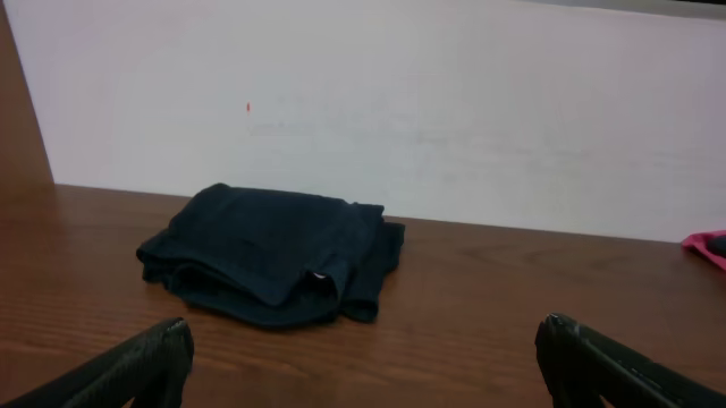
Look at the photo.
Question: What's the distance to point (239,189) from the camera position in cm?
Answer: 56.6cm.

Question: Along the viewing direction, how far away is point (415,104) in cm?
Answer: 57.4cm.

Question: In this picture, how far from the camera is point (550,224) in cm?
Answer: 65.6cm.

Question: i need the depth for point (35,98)
Give it in cm.
Answer: 57.7cm.

Question: At what distance from the camera does point (429,102) appear in cm?
Answer: 57.2cm.

Question: So is point (152,116) further from the camera than 90cm, would you say? Reply YES or NO.
Answer: NO.

Question: Point (669,135) is how far from the camera in cm?
Answer: 58.5cm.

